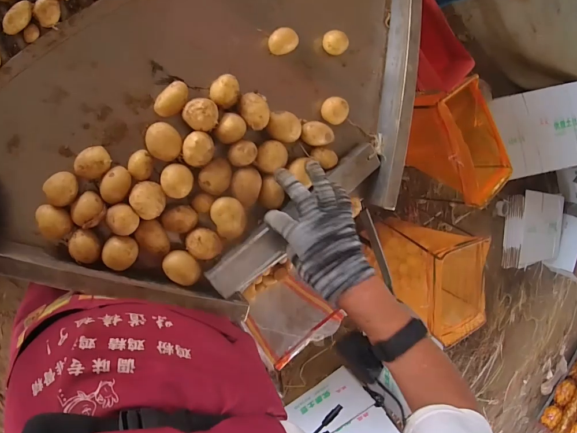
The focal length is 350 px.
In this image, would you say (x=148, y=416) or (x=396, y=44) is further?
(x=396, y=44)

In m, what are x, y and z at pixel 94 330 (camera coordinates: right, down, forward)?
(-0.161, 0.094, 0.252)

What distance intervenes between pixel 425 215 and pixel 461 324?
62.5cm

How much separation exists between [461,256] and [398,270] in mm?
277

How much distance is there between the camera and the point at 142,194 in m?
0.372

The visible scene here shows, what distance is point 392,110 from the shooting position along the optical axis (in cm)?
49.9

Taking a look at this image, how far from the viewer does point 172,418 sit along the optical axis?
8.64 inches

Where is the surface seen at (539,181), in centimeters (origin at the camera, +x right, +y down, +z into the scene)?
(132.7, -22.2, 151.0)

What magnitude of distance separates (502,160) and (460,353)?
4.342 feet

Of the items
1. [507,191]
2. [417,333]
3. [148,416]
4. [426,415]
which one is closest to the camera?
[148,416]

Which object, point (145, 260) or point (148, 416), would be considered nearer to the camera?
point (148, 416)

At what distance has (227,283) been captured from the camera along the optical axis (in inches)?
16.67

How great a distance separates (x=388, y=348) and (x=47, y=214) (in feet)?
1.368

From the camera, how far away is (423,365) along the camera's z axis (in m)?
0.343

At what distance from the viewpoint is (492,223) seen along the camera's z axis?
5.365 feet

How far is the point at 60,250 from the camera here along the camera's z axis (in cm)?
37.9

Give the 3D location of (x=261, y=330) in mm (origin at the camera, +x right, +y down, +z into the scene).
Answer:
(-55, 245, 739)

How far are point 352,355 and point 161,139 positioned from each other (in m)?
0.339

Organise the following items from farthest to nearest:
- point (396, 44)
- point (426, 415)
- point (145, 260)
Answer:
point (396, 44)
point (145, 260)
point (426, 415)

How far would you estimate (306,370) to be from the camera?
1.410 m

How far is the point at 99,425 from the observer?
0.189 metres

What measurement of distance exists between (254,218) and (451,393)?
337 mm

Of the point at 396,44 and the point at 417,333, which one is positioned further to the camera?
the point at 396,44
